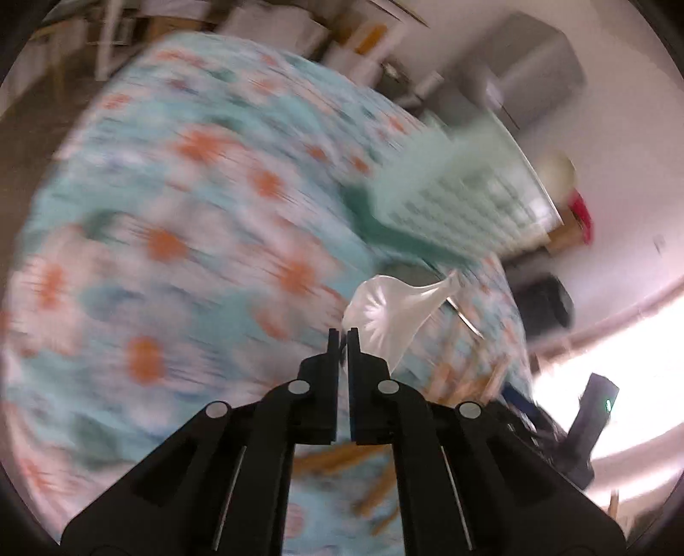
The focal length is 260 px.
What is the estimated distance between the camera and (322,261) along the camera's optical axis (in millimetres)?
166

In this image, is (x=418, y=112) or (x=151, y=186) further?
(x=418, y=112)

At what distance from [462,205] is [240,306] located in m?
0.190

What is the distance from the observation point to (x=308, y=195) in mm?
177

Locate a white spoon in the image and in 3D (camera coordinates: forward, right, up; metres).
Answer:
(387,314), at (0.178, 0.030, -0.030)

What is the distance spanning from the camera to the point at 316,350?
0.143 meters

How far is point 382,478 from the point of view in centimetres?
13.0

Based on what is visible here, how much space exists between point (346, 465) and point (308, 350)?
0.074 m

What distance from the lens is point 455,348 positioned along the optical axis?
229 millimetres

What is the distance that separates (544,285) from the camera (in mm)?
1226

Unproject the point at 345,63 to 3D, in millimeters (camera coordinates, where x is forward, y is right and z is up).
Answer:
(1317, 10, 1354)

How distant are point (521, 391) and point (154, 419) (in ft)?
1.380

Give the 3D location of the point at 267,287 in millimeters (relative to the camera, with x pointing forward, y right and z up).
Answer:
(139, -41, -8)

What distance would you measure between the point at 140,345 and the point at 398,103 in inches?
92.57

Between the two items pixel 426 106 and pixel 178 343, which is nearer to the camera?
pixel 178 343

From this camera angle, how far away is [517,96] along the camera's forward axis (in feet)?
4.384

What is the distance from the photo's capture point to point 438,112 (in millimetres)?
1729

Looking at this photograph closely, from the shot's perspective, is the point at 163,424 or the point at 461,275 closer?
the point at 163,424
